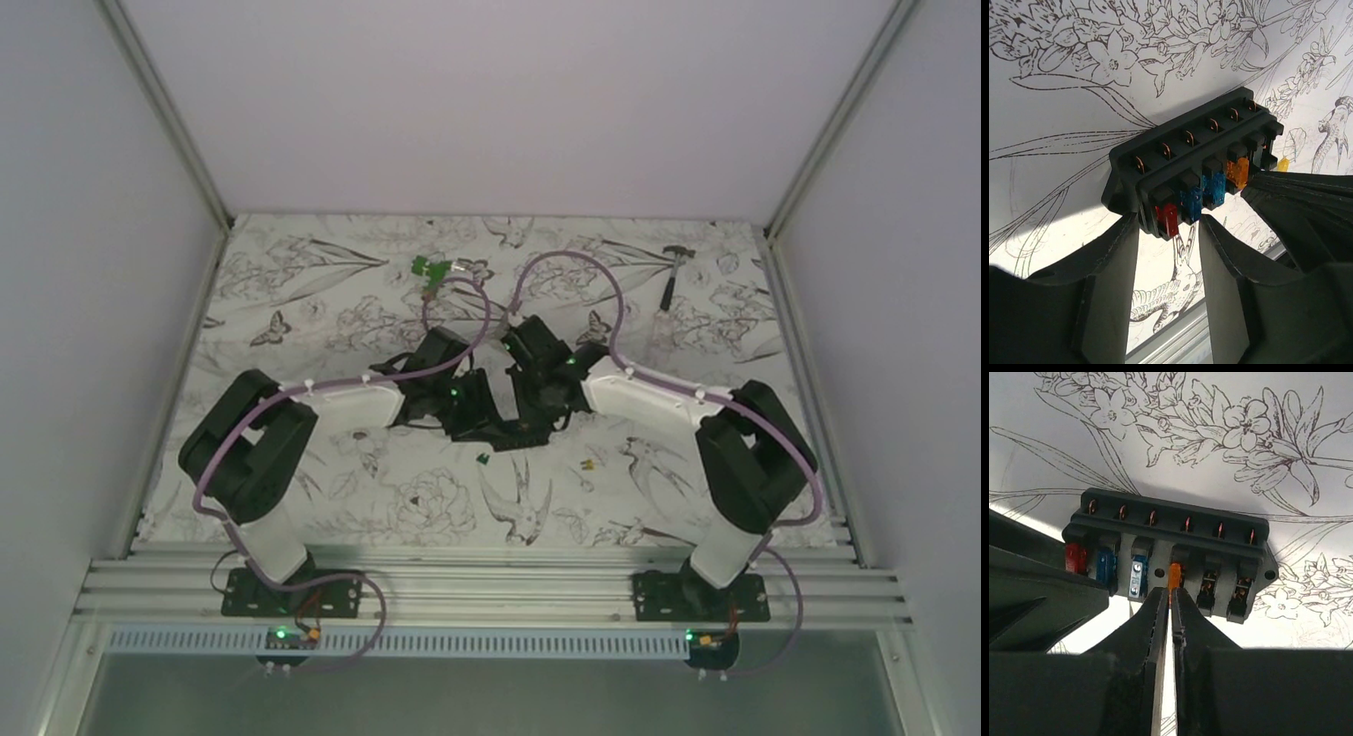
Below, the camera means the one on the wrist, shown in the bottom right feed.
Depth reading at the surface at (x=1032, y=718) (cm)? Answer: 3.1
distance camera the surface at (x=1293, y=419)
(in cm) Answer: 14.9
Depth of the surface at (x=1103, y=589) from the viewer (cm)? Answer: 15.4
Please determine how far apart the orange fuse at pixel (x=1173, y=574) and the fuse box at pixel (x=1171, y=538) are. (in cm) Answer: 1.6
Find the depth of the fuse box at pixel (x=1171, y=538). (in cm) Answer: 15.6
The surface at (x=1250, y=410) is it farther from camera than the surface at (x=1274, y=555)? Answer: No.
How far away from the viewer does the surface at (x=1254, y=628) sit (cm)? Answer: 19.9
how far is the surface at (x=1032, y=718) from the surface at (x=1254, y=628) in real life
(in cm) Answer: 18.1
